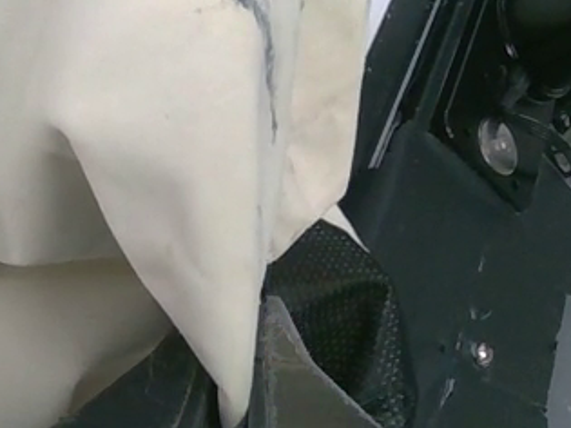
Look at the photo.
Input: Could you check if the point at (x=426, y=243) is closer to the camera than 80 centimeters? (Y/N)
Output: Y
